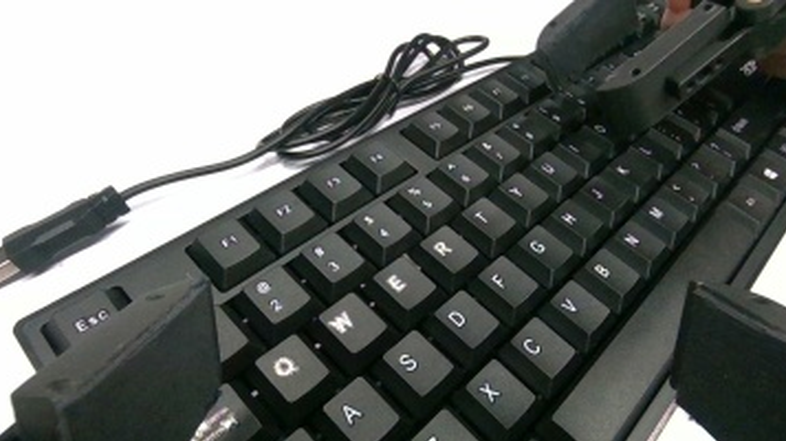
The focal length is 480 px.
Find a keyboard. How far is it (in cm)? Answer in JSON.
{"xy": [450, 278], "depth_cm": 13.8}
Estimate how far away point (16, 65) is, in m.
0.204
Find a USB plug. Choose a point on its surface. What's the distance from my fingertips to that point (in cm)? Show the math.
Where the fingertips would meet: at (443, 296), depth: about 11.4 cm
USB plug: at (34, 248), depth: about 13.9 cm
Forward = object depth - fingertip depth = 13.9 - 11.4 = 2.5 cm
Right of the fingertips: about -11.8 cm
Down from the fingertips: about -1.2 cm
Total distance = sqrt(forward^2 + right^2 + down^2) = sqrt(2.5^2 + (-11.8)^2 + (-1.2)^2) = 12.1 cm
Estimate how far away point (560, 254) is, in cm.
14.7
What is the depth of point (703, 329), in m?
0.076
